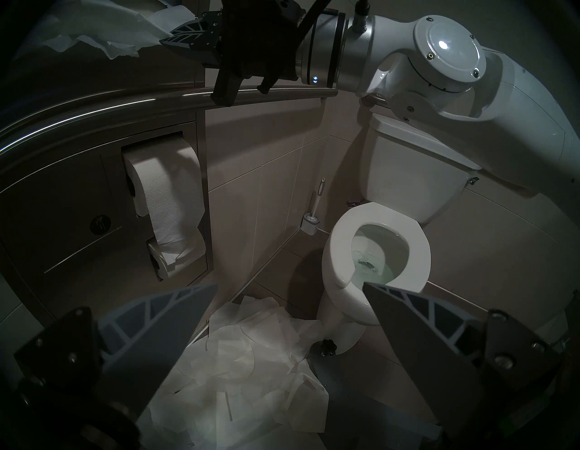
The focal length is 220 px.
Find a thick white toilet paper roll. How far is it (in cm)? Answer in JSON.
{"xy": [164, 171], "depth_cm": 35.7}
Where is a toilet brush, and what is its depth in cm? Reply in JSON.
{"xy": [311, 222], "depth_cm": 139.5}
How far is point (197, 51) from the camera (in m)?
0.20
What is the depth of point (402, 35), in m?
0.15
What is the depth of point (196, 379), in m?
0.65
